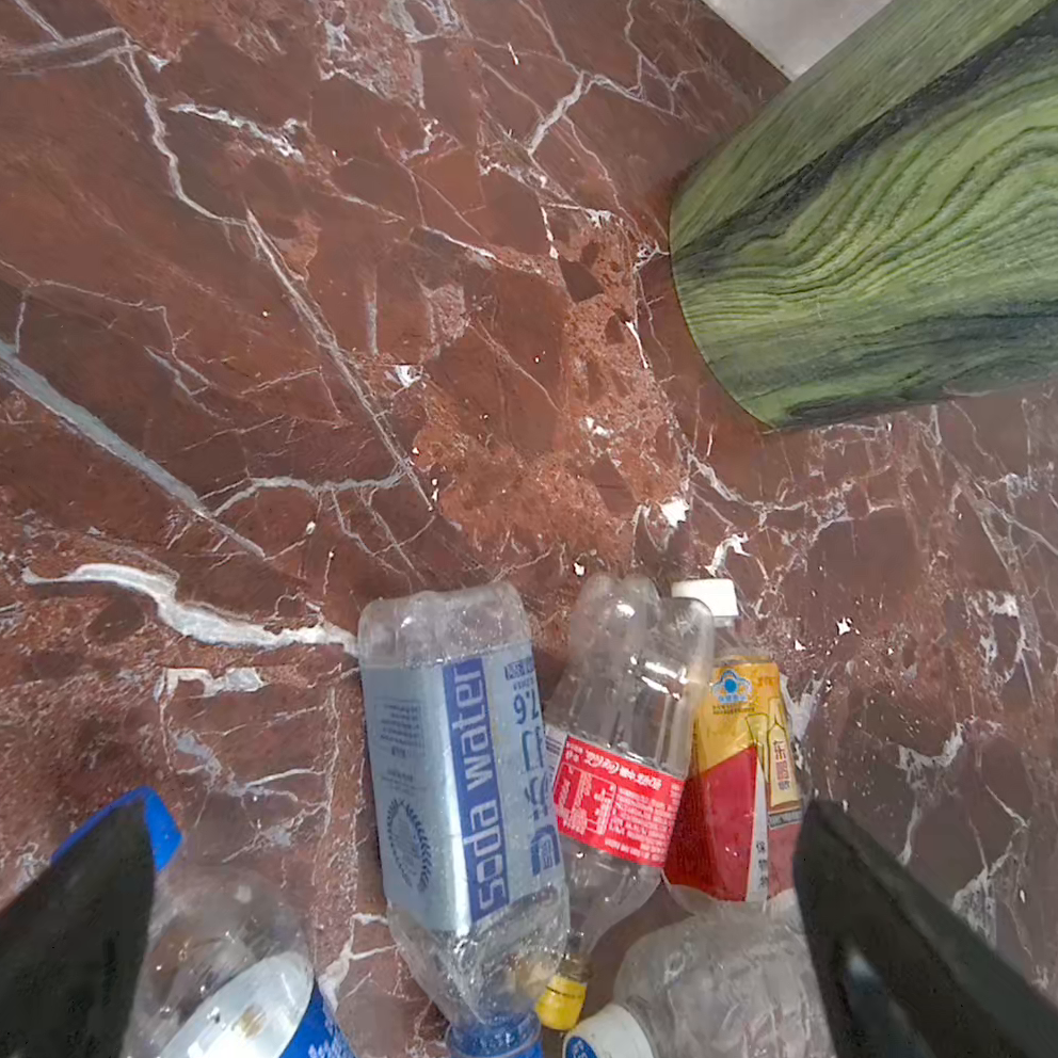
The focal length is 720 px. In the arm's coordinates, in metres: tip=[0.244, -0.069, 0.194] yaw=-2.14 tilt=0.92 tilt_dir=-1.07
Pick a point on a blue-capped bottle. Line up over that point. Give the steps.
Blue-capped bottle: pixel (445, 646)
Going straight down, the gripper lands at: (173, 750)
Offset right in the image: about 0.073 m
Offset up in the image: about 0.031 m
Image right, in the arm's axes = (cos(yaw), sin(yaw)) = (cos(-2.14), sin(-2.14)) = (-0.539, -0.842)
Image up, in the arm's axes = (-sin(yaw), cos(yaw)) = (0.842, -0.539)
Move = offset right * image right + offset up * image up = 0.073 * (-0.539, -0.842) + 0.031 * (0.842, -0.539) = (-0.013, -0.078) m
Target = tip + move = (0.244, -0.069) + (-0.013, -0.078) = (0.231, -0.147) m
Distance to move = sqrt((-0.013)^2 + (-0.078)^2) = 0.079 m
Lined up already (within 0.02 m)? 0.079 >= 0.02, so no
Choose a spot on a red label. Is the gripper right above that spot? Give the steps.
Red label: pixel (615, 798)
Going straight down, the gripper lands at: (173, 750)
Offset right in the image: about 0.150 m
Offset up in the image: about -0.019 m
Image right, in the arm's axes = (cos(yaw), sin(yaw)) = (cos(-2.14), sin(-2.14)) = (-0.539, -0.842)
Image up, in the arm's axes = (-sin(yaw), cos(yaw)) = (0.842, -0.539)
Move = offset right * image right + offset up * image up = 0.150 * (-0.539, -0.842) + (-0.019) * (0.842, -0.539) = (-0.097, -0.116) m
Target = tip + move = (0.244, -0.069) + (-0.097, -0.116) = (0.147, -0.185) m
Distance to move = sqrt((-0.097)^2 + (-0.116)^2) = 0.151 m
Lined up (within 0.02 m)? 0.151 >= 0.02, so no
